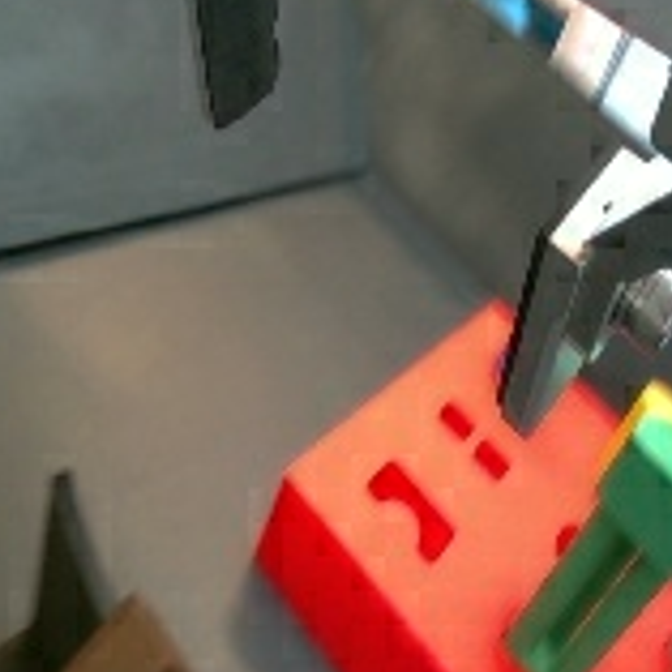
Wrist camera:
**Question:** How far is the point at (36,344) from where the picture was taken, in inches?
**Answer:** Roughly 13.9 in.

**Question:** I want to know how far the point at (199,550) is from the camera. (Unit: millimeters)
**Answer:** Roughly 319 mm.

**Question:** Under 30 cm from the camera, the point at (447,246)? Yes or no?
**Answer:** No.

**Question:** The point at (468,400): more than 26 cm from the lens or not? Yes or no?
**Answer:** Yes.

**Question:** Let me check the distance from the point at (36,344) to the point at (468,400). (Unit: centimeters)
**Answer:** Roughly 24.0 cm.

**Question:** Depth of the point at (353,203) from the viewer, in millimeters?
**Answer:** Roughly 582 mm.

